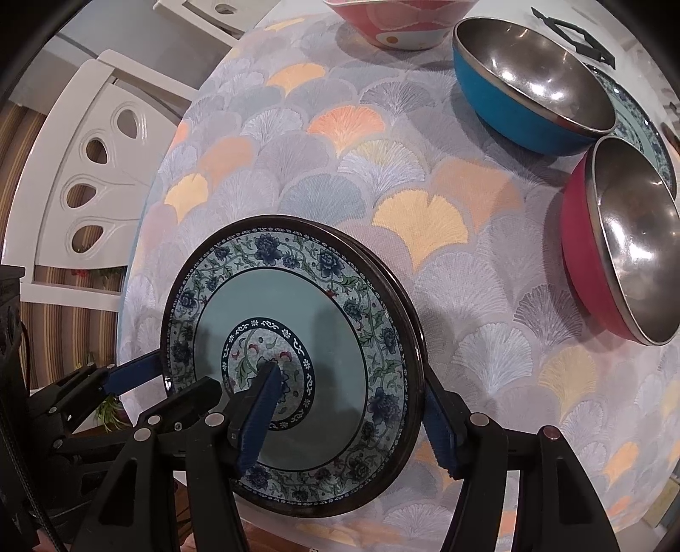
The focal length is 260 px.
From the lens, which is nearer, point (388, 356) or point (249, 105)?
point (388, 356)

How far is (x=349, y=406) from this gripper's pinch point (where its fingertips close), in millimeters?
18

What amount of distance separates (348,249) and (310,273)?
24mm

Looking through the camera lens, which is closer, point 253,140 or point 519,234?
point 519,234

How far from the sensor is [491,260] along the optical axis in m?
0.133

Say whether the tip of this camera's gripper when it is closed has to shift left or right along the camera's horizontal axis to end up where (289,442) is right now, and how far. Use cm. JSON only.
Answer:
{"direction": "left", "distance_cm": 3.0}

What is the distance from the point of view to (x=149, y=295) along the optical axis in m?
0.188

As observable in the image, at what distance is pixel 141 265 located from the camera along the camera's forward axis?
0.632 ft

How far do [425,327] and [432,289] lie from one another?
0.86 inches

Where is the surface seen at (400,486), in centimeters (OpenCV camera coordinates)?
(4.0, 12.4, 13.9)

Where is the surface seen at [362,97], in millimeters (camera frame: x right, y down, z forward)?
(17, -151, 152)

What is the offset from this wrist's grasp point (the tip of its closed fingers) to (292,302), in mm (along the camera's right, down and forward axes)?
(-25, -35, 3)

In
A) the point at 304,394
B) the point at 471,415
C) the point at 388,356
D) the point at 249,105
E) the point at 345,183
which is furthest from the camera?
the point at 249,105

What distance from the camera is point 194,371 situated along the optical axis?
0.157 meters

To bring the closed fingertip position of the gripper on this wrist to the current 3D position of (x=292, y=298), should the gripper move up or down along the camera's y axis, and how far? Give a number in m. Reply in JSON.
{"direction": "up", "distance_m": 0.037}

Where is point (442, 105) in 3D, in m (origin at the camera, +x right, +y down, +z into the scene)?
(0.072, -0.138, 0.139)

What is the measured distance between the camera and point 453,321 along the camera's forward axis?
0.137m

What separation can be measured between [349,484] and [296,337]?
83 mm

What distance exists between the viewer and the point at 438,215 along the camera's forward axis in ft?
0.460

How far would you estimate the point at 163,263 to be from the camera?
185 mm

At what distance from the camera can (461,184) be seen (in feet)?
0.450

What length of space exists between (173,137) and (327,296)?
0.800ft

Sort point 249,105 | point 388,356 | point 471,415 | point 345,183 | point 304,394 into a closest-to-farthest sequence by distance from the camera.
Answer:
1. point 471,415
2. point 388,356
3. point 304,394
4. point 345,183
5. point 249,105

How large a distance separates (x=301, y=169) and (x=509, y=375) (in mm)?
186

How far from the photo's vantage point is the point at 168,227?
0.608ft

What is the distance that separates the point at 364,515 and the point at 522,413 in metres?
0.131

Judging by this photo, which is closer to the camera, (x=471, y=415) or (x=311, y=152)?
(x=471, y=415)
